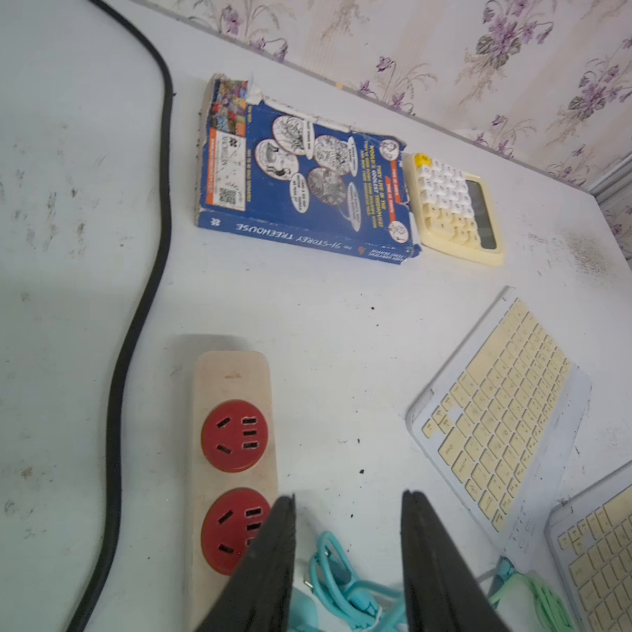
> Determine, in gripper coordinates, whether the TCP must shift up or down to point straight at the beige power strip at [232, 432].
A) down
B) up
A
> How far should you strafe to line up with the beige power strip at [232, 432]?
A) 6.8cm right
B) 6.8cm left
B
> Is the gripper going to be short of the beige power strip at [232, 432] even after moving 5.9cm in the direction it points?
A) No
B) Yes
B
